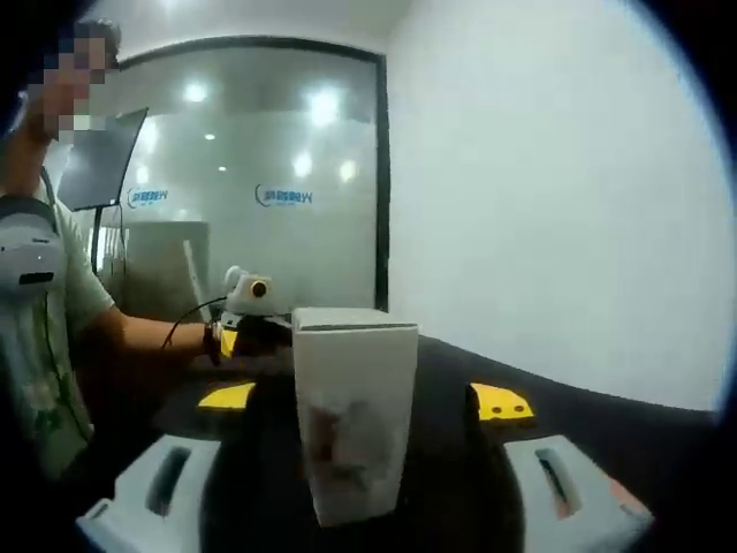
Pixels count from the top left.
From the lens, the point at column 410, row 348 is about 134 millimeters away.
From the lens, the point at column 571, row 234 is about 345 millimeters away.
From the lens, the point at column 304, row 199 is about 974 millimeters away.
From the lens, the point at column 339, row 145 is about 1021 millimeters away.
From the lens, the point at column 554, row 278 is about 387 millimeters away.
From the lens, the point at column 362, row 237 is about 1081 millimeters away.
